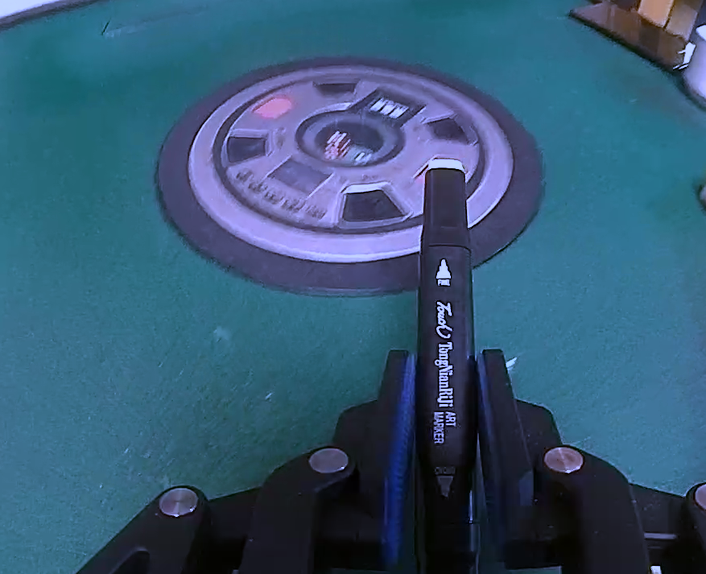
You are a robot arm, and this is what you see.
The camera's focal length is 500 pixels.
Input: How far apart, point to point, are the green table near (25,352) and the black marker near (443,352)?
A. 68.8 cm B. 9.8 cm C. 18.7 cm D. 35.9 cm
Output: C
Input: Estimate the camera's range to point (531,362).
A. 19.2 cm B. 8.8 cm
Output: A
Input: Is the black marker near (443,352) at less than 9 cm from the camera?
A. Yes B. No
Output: B
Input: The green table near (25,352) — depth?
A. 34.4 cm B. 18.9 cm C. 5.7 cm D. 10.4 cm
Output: B
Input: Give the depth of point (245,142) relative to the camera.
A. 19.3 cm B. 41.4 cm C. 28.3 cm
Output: C
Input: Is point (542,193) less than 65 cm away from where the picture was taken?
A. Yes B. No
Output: A
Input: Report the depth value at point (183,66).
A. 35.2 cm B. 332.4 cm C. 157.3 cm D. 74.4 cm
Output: A
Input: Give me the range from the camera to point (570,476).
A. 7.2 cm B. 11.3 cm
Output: A
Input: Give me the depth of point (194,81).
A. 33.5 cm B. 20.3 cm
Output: A
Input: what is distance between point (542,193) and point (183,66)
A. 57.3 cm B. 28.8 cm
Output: B
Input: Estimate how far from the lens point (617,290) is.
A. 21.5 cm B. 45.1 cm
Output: A
